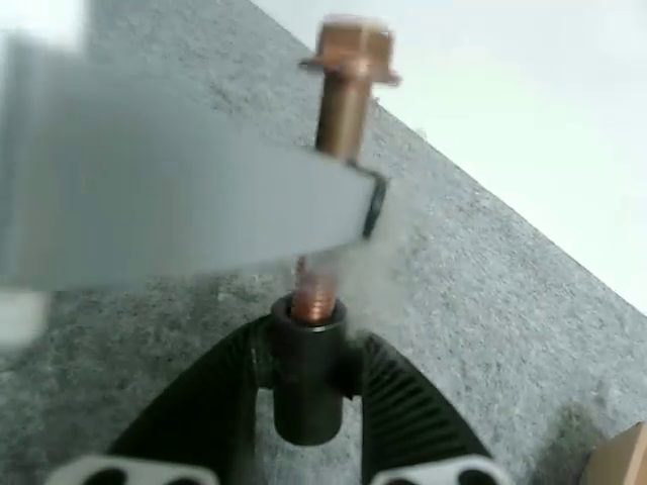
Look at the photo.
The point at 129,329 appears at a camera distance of 20.3 cm.
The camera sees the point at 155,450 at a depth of 7.6 cm.
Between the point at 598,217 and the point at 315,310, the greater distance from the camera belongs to the point at 598,217.
